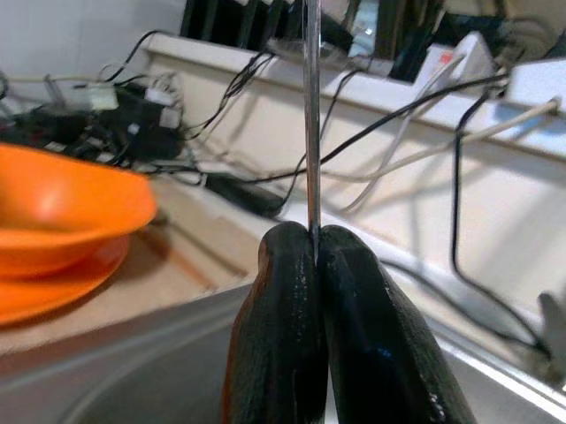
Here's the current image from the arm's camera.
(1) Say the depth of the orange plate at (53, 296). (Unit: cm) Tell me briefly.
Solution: Looks like 24.3 centimeters.
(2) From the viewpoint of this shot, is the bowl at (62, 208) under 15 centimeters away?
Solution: no
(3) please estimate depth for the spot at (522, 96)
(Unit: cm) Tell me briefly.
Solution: Roughly 35.0 centimeters from the viewpoint.
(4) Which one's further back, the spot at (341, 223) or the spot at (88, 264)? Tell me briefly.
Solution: The spot at (341, 223).
